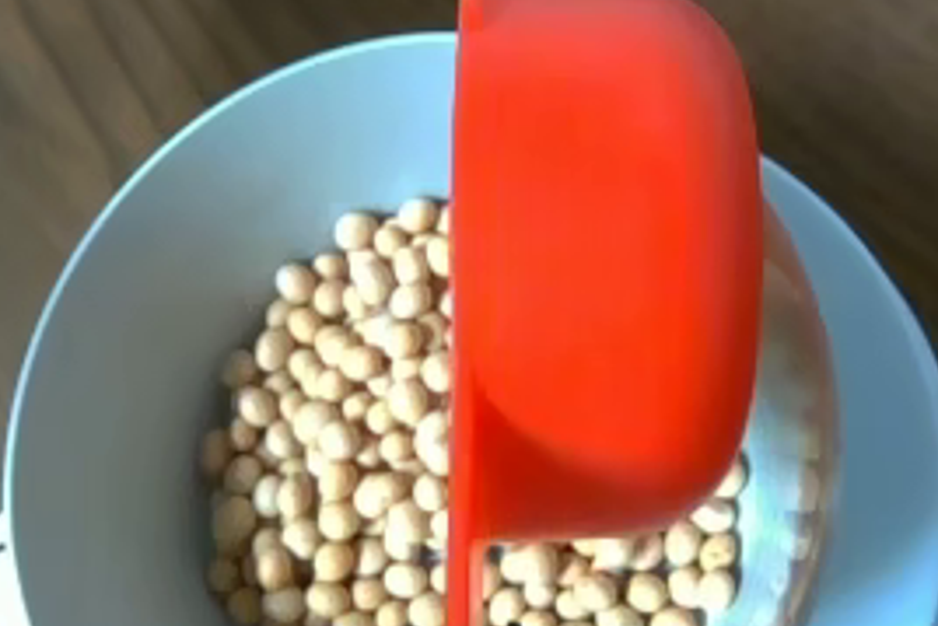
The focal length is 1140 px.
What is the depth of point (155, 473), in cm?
19.1
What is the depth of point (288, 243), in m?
0.20
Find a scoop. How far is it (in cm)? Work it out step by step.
Location: (607, 257)
Edge pixels: (451, 365), (752, 367)
Span in the image = sqrt((752 - 451)^2 + (367 - 365)^2) = 301 px
Actual span: about 2.9 cm
Depth = focal length * actual span / span in the image = 1140 * 2.9 / 301 = 11.0 cm
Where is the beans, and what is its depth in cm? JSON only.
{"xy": [337, 445], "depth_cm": 18.7}
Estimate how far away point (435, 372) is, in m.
0.19
